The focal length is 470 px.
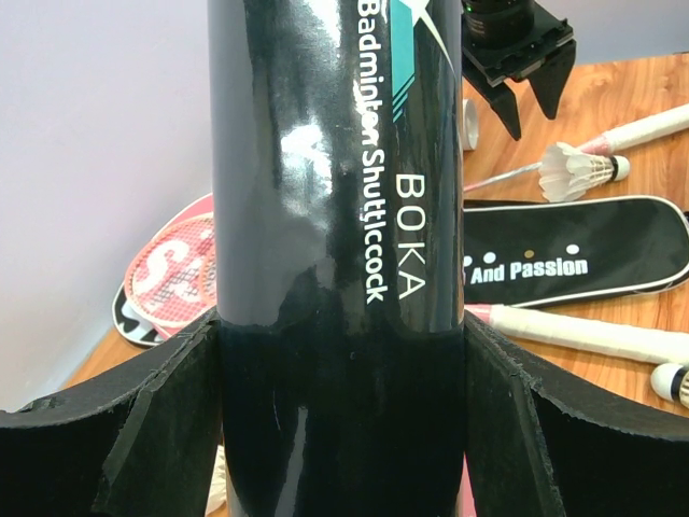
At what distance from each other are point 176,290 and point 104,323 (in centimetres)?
16.2

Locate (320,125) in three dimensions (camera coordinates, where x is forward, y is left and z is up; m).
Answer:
(0.097, 0.005, 0.028)

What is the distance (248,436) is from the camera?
107 mm

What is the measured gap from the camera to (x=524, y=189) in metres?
0.54

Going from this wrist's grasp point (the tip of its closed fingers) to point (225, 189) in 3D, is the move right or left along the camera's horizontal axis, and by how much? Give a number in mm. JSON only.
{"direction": "left", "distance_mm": 27}

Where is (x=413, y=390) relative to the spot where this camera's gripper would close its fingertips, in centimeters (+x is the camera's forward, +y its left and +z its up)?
(-4.7, -1.6, -1.0)

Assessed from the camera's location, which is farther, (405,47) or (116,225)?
(116,225)

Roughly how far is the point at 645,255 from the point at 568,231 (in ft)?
0.23

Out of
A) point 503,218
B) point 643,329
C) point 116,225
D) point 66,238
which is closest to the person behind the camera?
point 643,329

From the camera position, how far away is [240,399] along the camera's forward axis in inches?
4.27

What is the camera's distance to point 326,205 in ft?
0.32

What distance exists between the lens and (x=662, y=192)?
46.6cm

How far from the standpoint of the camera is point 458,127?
0.365ft

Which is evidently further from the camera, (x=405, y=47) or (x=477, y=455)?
(x=477, y=455)

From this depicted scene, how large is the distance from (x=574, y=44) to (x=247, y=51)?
0.40m

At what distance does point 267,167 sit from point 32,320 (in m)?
0.64

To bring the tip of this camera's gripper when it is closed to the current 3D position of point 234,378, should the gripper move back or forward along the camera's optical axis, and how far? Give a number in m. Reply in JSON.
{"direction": "back", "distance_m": 0.039}

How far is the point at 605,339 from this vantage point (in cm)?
36.2

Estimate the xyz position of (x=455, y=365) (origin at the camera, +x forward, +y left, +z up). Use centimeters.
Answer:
(11.1, -2.7, -2.6)

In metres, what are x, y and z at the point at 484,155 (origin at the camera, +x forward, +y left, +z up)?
(0.612, -0.185, 0.135)

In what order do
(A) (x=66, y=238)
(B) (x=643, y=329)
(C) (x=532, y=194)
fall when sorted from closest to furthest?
(B) (x=643, y=329) → (C) (x=532, y=194) → (A) (x=66, y=238)

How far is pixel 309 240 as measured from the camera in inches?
3.87

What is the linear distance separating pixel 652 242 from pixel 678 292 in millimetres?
47

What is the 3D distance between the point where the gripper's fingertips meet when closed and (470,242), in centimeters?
37.2

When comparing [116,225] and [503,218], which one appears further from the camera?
[116,225]

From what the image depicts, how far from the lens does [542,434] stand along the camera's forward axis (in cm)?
8.2

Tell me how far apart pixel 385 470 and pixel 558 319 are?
33.2cm
